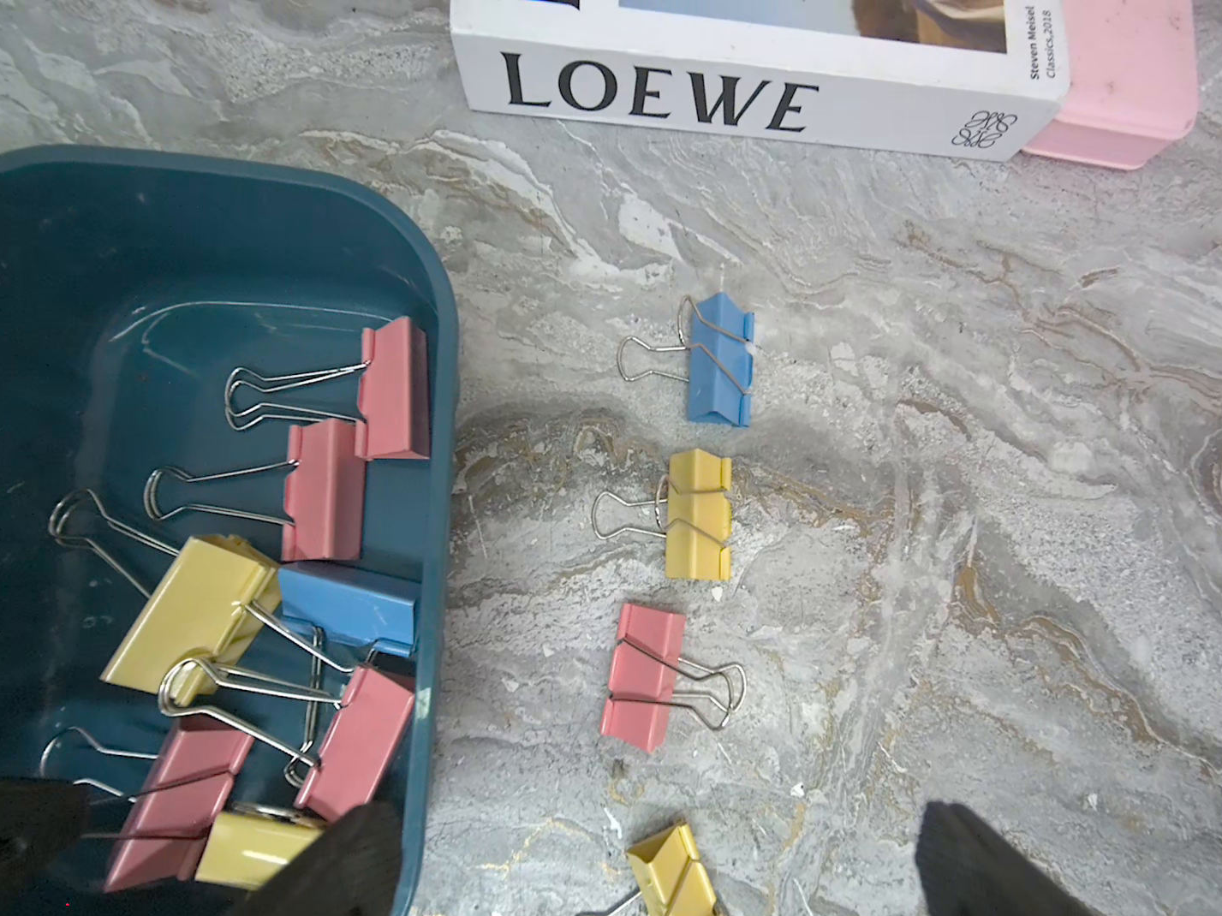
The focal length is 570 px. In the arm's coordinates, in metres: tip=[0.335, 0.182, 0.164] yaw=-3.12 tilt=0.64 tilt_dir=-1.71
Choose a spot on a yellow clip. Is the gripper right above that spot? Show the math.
Yellow clip: at (678, 907)
Spot straight below the gripper: (627, 700)
Error right in the image ≈ 0.021 m
Error up in the image ≈ -0.072 m
Image right, in the arm's axes = (cos(yaw), sin(yaw)) = (cos(-3.12), sin(-3.12)) = (-1.000, -0.022)
Image up, in the arm's axes = (-sin(yaw), cos(yaw)) = (0.022, -1.000)
Move = error right × image right + error up × image up = 0.021 × (-1.000, -0.022) + (-0.072) × (0.022, -1.000) = (-0.023, 0.072) m
Goal = tip + move = (0.335, 0.182) + (-0.023, 0.072) = (0.312, 0.254) m
Length of the move = √((-0.023)² + 0.072²) = 0.076 m
Lined up (within 0.02 m)? 0.076 ≥ 0.02, so no
